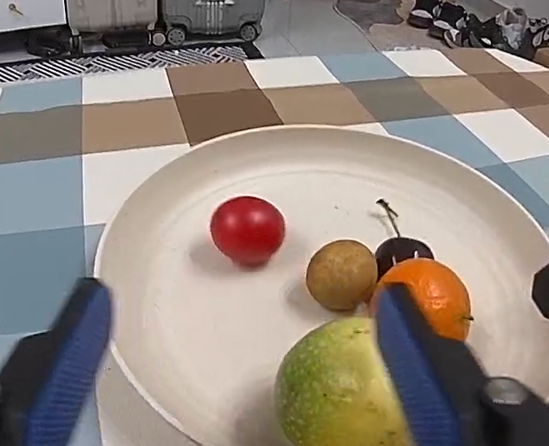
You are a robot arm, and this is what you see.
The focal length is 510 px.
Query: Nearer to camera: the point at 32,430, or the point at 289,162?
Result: point at 32,430
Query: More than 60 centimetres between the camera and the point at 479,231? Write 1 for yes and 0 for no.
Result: 0
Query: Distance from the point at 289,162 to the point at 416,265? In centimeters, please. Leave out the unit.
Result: 11.2
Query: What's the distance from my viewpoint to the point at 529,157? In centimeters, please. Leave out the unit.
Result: 32.0
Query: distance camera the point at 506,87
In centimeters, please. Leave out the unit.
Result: 41.0
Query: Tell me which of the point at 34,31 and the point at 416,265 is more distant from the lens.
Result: point at 34,31
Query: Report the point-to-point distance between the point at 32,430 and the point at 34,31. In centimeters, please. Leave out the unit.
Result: 167.8
